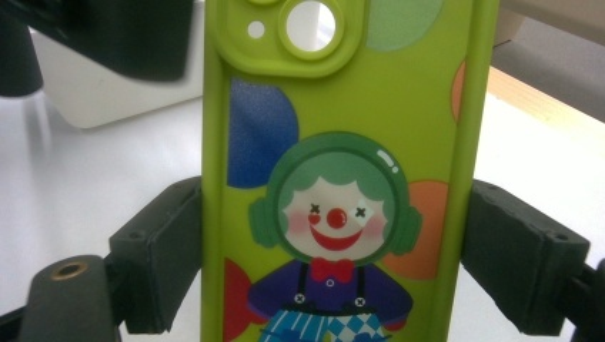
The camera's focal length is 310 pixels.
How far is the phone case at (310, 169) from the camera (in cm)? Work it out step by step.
True size ≈ 7.2 cm
Opposite edges: (202, 169), (471, 171)
Size in pixels = √((471 - 202)² + (171 - 169)²) = 269 px
Depth = focal length × true size / size in pixels = 310 × 7.2 / 269 = 8.3 cm
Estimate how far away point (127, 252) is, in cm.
6.2
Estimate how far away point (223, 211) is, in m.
0.085
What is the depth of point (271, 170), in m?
0.083
